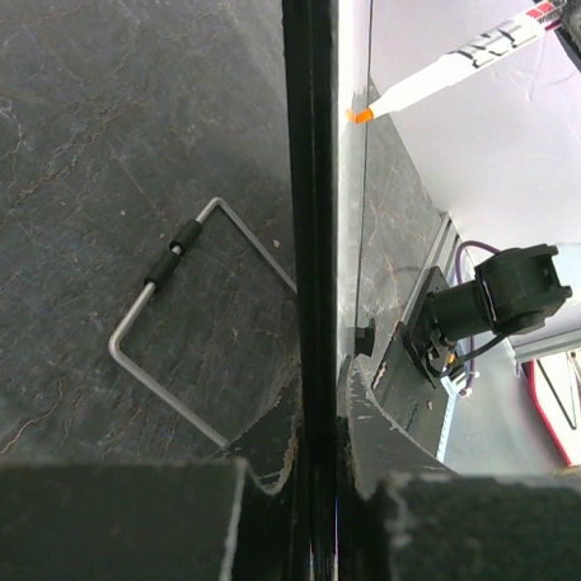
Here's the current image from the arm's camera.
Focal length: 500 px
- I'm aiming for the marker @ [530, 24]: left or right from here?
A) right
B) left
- A)
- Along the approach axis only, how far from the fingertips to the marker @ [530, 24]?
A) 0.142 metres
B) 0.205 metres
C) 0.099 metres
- C)
